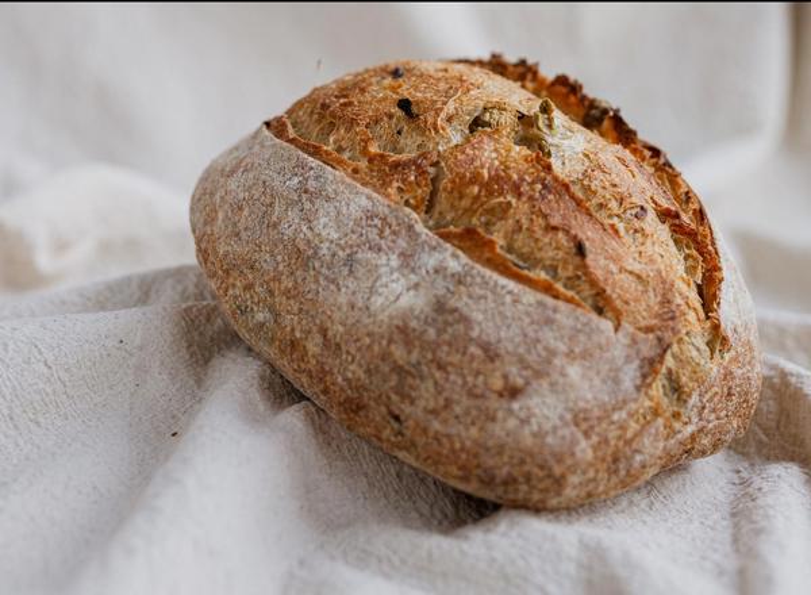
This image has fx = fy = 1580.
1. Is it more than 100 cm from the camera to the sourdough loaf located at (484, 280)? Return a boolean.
false
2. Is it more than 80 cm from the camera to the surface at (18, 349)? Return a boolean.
false
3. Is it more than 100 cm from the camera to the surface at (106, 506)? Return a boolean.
false
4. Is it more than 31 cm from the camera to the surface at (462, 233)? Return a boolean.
true
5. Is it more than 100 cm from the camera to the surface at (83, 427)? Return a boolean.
false
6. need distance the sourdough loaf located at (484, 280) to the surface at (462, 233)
Around 2.3 cm, point to point.
